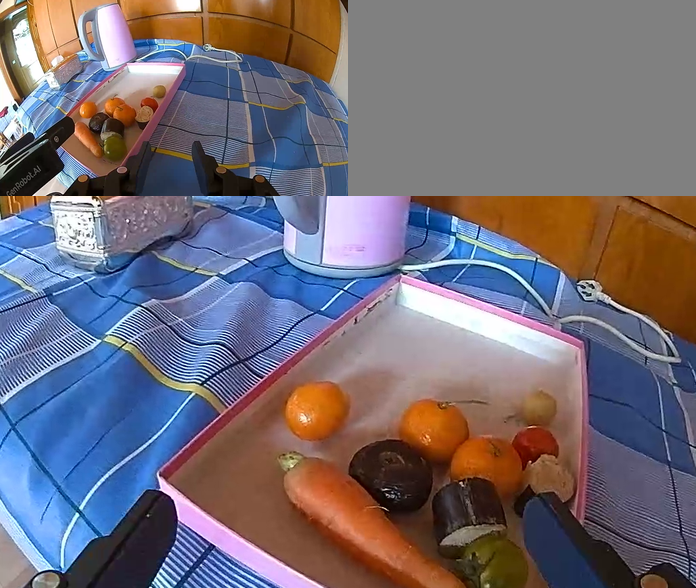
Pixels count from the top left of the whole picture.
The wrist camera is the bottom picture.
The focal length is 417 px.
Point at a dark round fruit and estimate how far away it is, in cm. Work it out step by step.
Position in the image: (392, 475)
Edge pixels: (366, 446), (424, 504)
Span in pixels = sqrt((424 - 366)^2 + (504 - 446)^2) = 82 px
Physical span: about 4.2 cm
Depth = focal length * physical span / span in pixels = 417 * 4.2 / 82 = 21.4 cm
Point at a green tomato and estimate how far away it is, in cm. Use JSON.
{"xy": [494, 568], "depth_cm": 15.0}
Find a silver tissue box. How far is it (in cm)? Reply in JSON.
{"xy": [122, 212], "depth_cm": 39.8}
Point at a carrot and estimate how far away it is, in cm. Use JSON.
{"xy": [366, 524], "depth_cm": 16.9}
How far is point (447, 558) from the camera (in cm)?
17.9
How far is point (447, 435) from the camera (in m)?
0.218
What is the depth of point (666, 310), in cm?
47.7
